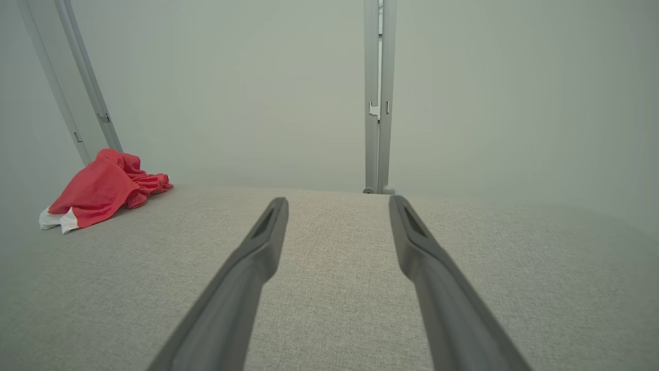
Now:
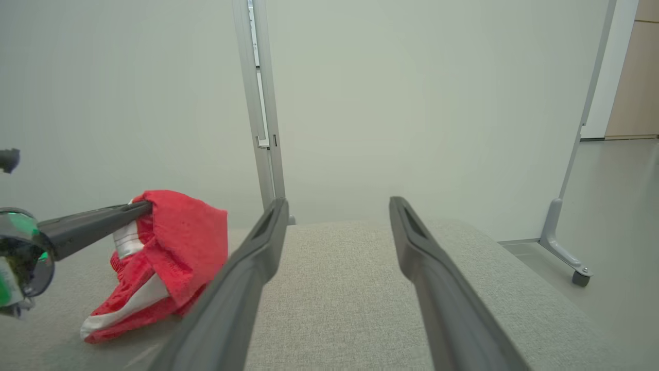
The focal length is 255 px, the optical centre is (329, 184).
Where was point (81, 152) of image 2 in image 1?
[215, 113]
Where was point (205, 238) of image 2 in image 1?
moved
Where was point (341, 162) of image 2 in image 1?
[457, 138]
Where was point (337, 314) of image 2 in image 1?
[483, 296]
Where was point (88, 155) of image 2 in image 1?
[220, 116]
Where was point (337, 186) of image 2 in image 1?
[449, 164]
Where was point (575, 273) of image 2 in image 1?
out of view
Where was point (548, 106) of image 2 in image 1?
out of view
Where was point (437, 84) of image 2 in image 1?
[599, 50]
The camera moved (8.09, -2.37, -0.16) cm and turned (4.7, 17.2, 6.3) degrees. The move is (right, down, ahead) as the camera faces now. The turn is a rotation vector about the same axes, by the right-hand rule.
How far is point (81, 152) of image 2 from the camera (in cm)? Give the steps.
In image 1: (215, 113)
Lens distortion: too large to triangulate
Depth ≈ 69.8 cm
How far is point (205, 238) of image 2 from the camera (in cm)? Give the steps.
In image 1: it moved, so can't triangulate
Depth ≈ 26.5 cm
